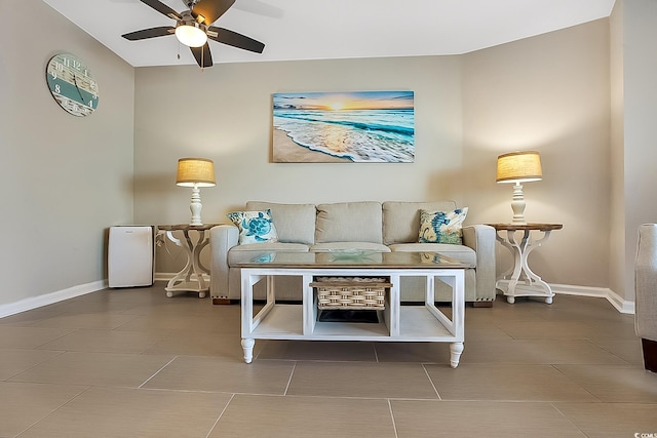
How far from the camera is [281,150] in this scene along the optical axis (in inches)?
131

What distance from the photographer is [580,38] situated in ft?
9.10

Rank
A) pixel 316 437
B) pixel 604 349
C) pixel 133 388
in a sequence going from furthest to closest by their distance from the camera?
1. pixel 604 349
2. pixel 133 388
3. pixel 316 437

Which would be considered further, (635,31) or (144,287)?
(144,287)

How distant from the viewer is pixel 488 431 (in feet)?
3.18

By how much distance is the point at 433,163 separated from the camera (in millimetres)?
3275

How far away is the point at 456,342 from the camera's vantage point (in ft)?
4.55

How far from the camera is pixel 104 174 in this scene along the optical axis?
310 centimetres

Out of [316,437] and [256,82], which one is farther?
[256,82]

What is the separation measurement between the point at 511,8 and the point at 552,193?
1589mm

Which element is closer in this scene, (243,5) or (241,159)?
(243,5)

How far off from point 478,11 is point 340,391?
2.96m

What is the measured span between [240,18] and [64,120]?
1692mm

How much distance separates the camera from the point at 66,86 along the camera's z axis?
2645mm

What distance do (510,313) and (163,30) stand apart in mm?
3147

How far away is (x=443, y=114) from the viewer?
3.27 metres

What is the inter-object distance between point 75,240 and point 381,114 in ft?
9.97

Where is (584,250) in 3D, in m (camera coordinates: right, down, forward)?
(2.21, 0.27, 2.77)

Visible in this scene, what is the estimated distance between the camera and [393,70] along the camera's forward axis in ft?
10.8

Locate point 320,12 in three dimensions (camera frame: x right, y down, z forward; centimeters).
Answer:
(-6, -168, 261)

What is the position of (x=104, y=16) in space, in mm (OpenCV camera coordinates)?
(-1857, -1675, 2650)

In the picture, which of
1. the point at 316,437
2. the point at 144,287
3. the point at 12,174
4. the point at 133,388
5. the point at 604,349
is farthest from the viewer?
the point at 144,287

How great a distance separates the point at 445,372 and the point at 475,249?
1.33 meters
